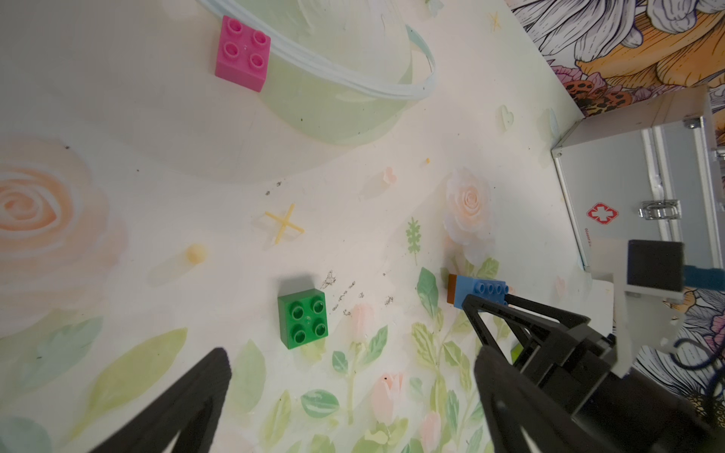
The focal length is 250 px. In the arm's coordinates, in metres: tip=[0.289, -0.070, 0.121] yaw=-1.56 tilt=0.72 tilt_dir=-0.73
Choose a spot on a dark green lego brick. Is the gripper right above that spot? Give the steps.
Dark green lego brick: at (303, 308)
Where the gripper would land: (280, 298)
Gap right in the picture: about 0.012 m
Gap up in the picture: about -0.006 m
Picture right, in the arm's axes = (cos(yaw), sin(yaw)) = (cos(-1.56), sin(-1.56)) = (0.011, -1.000)
Picture up, in the arm's axes = (-sin(yaw), cos(yaw)) = (1.000, 0.011)
Move = gap right * picture right + gap up * picture up = 0.012 * (0.011, -1.000) + (-0.006) * (1.000, 0.011) = (-0.006, -0.012) m
Goal = tip + move = (0.289, -0.070) + (-0.006, -0.012) = (0.283, -0.082) m
Length of the move = sqrt((-0.006)^2 + (-0.012)^2) = 0.013 m
Lined up (within 0.02 m)? 0.013 < 0.02, so yes
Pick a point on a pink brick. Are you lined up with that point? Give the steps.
Pink brick: at (242, 55)
Where the gripper would land: (280, 298)
Gap right in the picture: about -0.028 m
Gap up in the picture: about 0.159 m
Picture right, in the arm's axes = (cos(yaw), sin(yaw)) = (cos(-1.56), sin(-1.56)) = (0.011, -1.000)
Picture up, in the arm's axes = (-sin(yaw), cos(yaw)) = (1.000, 0.011)
Move = gap right * picture right + gap up * picture up = -0.028 * (0.011, -1.000) + 0.159 * (1.000, 0.011) = (0.159, 0.030) m
Goal = tip + move = (0.289, -0.070) + (0.159, 0.030) = (0.448, -0.040) m
Length of the move = sqrt(0.159^2 + 0.030^2) = 0.162 m
Lined up (within 0.02 m)? 0.162 >= 0.02, so no
